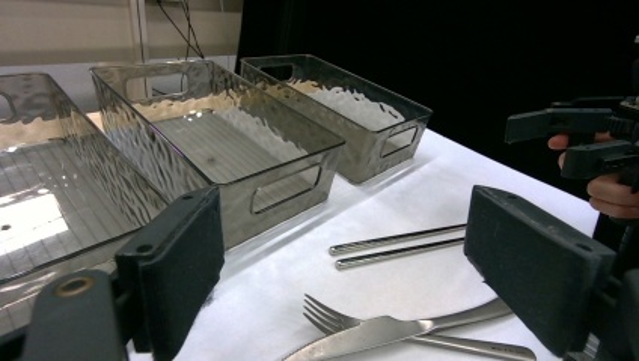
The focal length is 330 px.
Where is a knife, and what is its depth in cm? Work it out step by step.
Location: (380, 331)
Edge pixels: (393, 318), (399, 341)
Span in pixels = √((399 − 393)² + (341 − 318)²) = 24 px
True span ≈ 1.7 cm
Depth = focal length × true span / span in pixels = 330 × 1.7 / 24 = 23.4 cm
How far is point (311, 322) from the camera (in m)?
0.248
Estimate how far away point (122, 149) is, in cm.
36.5
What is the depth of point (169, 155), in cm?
27.7
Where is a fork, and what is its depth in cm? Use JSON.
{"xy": [332, 321], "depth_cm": 24.8}
